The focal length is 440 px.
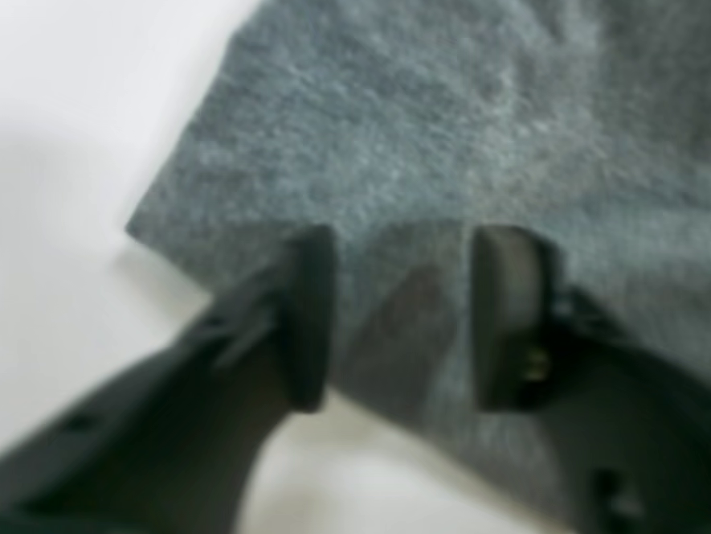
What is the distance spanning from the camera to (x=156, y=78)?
0.149 metres

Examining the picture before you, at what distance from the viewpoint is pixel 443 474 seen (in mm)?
164

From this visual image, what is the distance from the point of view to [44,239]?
0.525 ft

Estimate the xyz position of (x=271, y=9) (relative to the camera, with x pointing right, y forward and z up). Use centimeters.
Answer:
(-2.6, 14.4, 8.1)

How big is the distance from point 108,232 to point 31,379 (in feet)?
0.198

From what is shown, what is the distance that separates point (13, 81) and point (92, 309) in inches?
2.95

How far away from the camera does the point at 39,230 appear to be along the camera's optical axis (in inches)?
6.29

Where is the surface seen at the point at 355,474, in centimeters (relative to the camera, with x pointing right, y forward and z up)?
(0.0, 16.7, -8.0)

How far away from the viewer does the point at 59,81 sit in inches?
5.95

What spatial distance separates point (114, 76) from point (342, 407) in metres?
0.132

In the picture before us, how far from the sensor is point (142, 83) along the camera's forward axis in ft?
0.491

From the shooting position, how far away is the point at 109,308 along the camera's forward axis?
6.38 inches

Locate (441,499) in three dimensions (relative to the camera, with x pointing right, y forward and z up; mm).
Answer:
(34, 166, -92)

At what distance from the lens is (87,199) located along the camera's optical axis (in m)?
0.157

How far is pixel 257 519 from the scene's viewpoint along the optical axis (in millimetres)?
173
